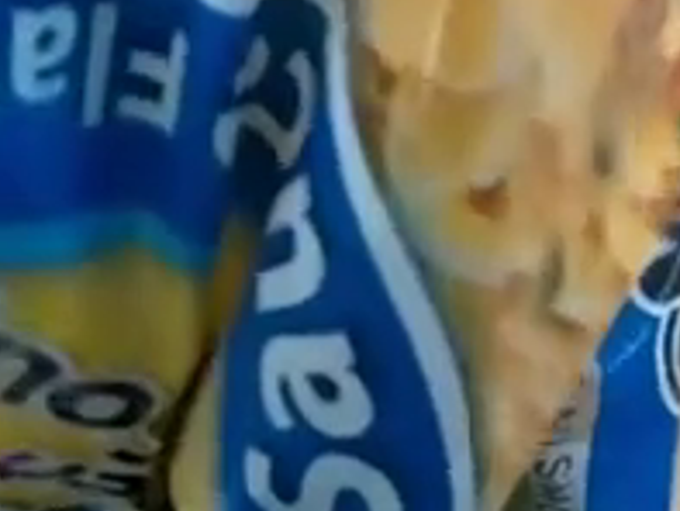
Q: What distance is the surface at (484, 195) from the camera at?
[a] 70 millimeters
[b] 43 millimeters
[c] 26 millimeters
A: [a]
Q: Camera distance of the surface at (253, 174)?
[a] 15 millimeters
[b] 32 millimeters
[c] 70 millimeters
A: [c]
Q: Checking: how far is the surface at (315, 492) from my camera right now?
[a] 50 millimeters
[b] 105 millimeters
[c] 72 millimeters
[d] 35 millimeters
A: [c]
